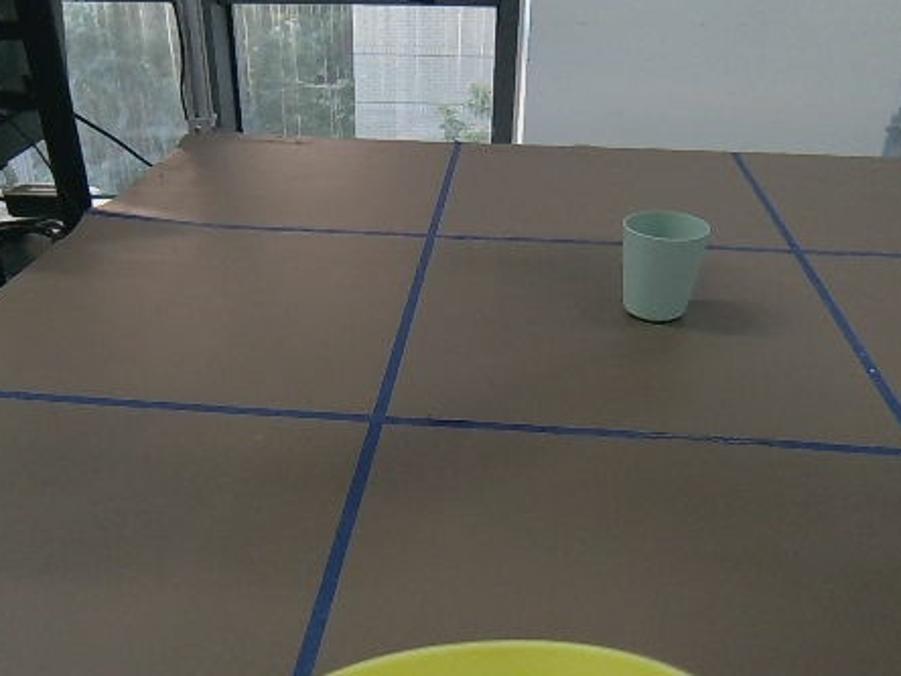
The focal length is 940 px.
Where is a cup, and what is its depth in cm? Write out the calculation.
Position in the image: (664, 242)
Endpoints: (666, 212), (666, 321)
Size in the image = 321 - 212 = 109 px
Real size ≈ 10.4 cm
Depth = focal length · real size / size in the image = 940 · 10.4 / 109 = 89.7 cm
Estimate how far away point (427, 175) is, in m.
1.24
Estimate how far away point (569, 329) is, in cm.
84.8
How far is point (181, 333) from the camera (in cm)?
83.2
